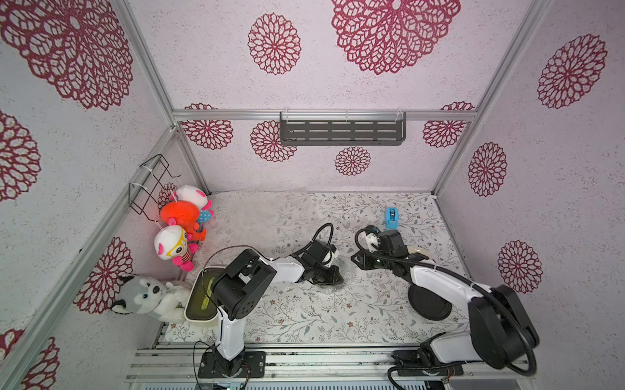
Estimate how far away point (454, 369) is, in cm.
74.5
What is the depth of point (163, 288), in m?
0.750
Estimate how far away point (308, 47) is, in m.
0.786
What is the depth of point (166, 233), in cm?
82.7
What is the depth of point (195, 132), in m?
1.016
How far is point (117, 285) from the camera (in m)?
0.709
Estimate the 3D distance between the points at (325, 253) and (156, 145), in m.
0.723
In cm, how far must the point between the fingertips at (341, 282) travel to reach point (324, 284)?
10.5
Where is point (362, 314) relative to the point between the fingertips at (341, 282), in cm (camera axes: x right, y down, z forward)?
6.4, 9.7, -6.0
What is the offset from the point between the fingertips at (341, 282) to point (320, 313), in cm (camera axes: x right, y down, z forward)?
-8.5, 9.5, -6.1
